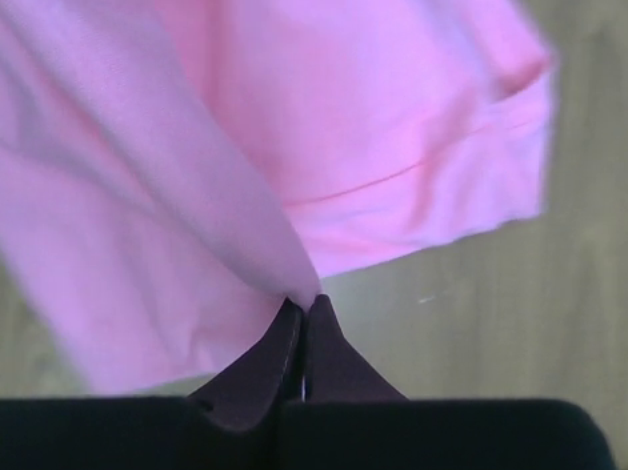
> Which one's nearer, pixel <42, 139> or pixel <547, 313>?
Pixel <42, 139>.
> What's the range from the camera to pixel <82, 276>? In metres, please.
Roughly 0.232 meters.
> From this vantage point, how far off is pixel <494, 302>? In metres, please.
Roughly 0.277 meters.
